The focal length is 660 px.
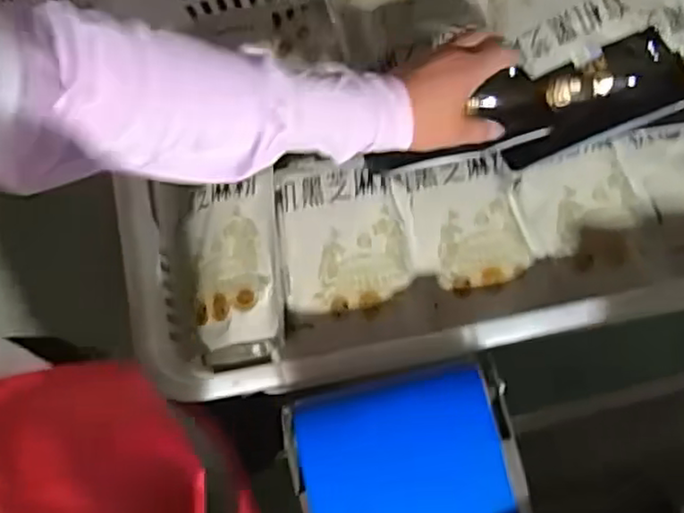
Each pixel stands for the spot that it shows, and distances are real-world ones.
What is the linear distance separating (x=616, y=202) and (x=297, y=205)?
0.932 feet

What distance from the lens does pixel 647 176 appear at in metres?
0.597

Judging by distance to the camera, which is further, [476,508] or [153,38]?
[476,508]

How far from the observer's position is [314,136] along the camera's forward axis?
1.503 feet

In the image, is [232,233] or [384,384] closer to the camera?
[384,384]

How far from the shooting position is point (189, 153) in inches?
17.37

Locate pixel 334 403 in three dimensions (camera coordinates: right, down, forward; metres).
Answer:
(-0.005, 0.104, 0.470)

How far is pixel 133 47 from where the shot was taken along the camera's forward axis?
381mm

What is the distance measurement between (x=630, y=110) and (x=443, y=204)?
182 millimetres

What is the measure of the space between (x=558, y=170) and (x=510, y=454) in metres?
0.271

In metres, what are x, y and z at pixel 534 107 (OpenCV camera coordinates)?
(0.174, -0.135, 0.590)

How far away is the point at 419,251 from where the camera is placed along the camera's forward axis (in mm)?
603

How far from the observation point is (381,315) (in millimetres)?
570

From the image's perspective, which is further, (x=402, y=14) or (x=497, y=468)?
(x=402, y=14)

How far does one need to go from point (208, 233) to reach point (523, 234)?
284mm

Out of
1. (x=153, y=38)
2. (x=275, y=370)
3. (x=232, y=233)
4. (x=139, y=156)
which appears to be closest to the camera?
(x=153, y=38)

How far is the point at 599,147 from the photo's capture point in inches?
22.94

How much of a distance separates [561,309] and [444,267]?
0.363 ft

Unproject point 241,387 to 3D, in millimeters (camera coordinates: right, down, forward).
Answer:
(-80, 105, 535)

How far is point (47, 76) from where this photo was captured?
13.27 inches

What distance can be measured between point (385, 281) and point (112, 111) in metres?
0.269

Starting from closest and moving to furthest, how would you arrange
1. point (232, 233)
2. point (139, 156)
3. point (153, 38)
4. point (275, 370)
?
1. point (153, 38)
2. point (139, 156)
3. point (275, 370)
4. point (232, 233)

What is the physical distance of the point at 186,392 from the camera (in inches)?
20.96
